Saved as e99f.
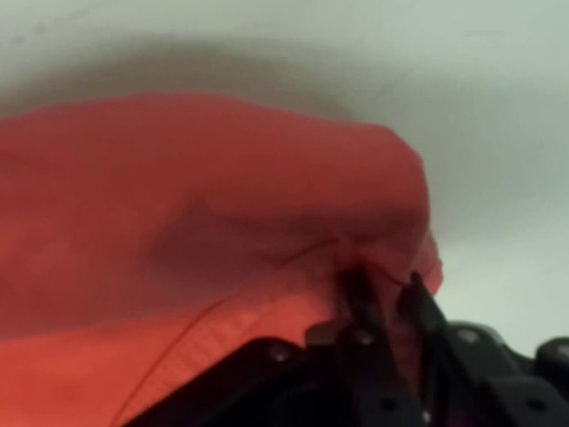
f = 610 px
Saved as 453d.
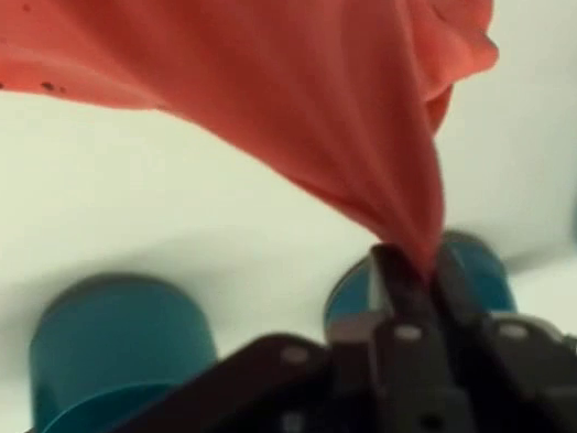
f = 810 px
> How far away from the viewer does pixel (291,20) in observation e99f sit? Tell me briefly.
It's 15.8 cm away.
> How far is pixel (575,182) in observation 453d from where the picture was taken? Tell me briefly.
It's about 51.1 cm away.
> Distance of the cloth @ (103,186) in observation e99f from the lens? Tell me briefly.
14.5 cm or so.
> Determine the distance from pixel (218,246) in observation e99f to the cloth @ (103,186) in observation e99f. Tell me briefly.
Straight line: 3.2 cm.
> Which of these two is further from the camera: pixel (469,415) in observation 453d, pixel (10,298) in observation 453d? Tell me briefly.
It would be pixel (10,298) in observation 453d.
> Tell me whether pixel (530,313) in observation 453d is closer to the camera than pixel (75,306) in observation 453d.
No
